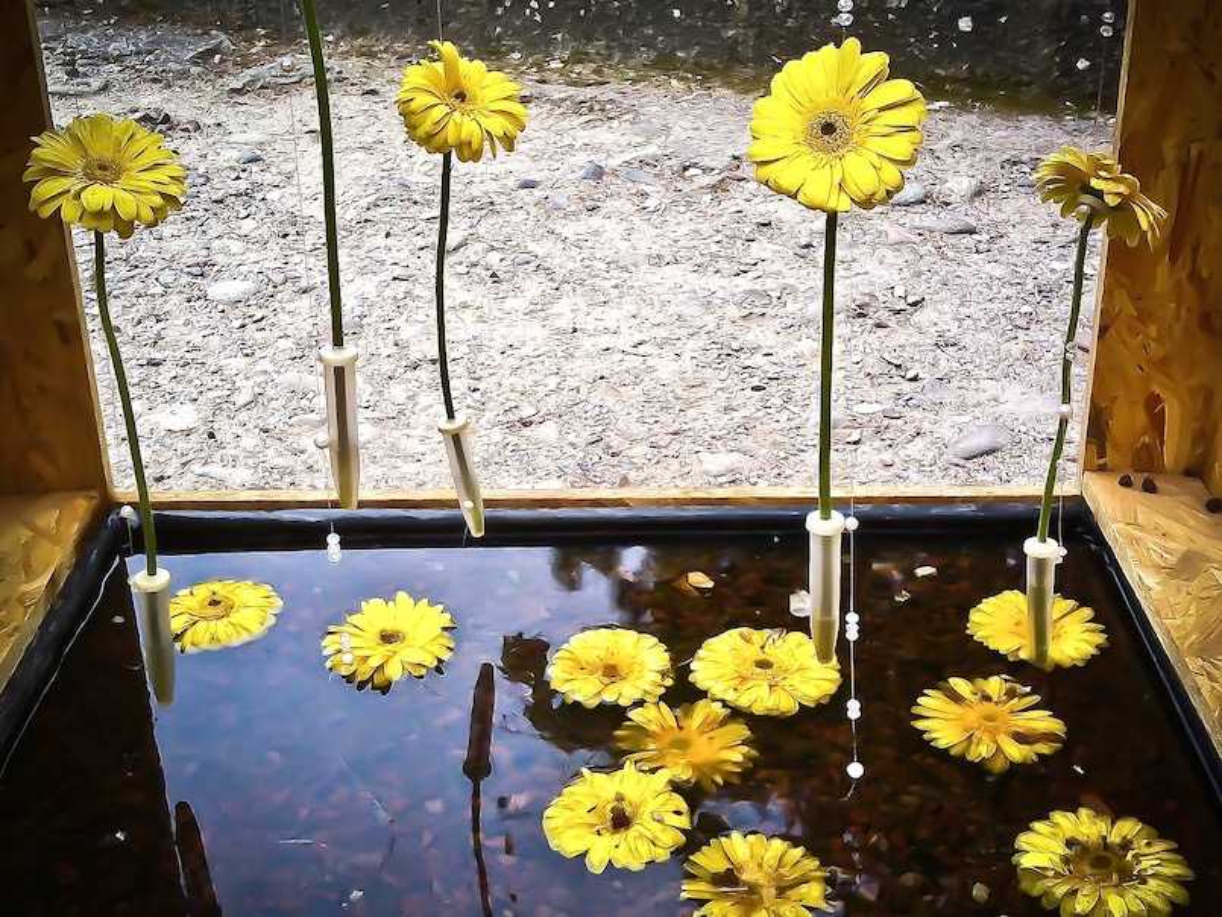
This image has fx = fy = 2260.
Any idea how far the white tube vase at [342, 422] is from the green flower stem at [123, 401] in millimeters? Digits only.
116
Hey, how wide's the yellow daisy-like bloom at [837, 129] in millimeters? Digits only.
87
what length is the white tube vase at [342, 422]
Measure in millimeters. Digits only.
87
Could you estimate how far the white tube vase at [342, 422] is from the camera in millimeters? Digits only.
1221
